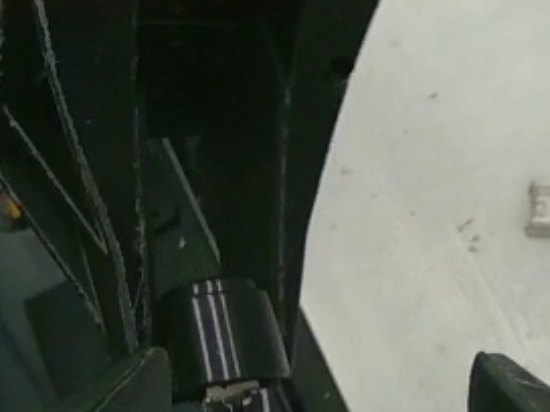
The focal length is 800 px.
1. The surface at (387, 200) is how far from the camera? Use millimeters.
524 mm
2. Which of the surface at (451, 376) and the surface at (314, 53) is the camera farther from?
the surface at (451, 376)
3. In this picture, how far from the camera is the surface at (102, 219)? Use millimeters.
174 mm
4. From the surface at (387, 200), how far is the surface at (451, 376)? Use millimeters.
124 mm
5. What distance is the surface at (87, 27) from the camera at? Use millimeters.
158 mm
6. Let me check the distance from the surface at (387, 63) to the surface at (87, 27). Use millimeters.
427 mm
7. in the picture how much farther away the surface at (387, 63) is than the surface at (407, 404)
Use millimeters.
95 mm
